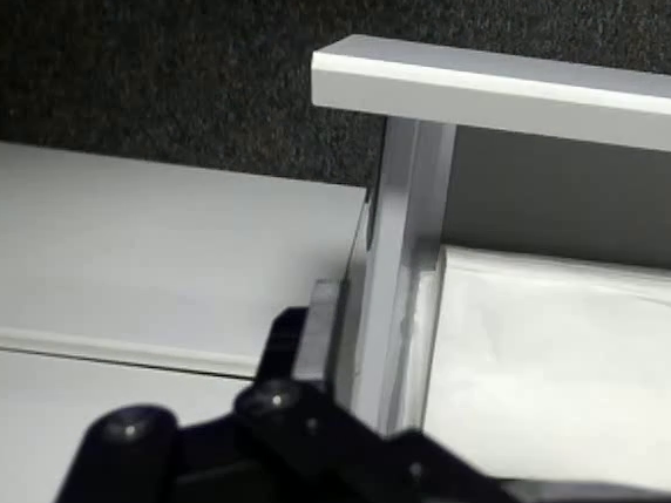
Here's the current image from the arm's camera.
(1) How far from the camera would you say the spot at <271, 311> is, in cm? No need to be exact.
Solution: Estimated at 60 centimeters.
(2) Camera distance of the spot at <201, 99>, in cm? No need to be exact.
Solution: Around 114 centimeters.
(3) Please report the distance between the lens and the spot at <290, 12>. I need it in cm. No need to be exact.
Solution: It's about 109 centimeters away.
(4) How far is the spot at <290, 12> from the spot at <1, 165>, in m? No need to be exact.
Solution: Looks like 0.41 meters.
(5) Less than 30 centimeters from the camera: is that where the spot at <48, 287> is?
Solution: no
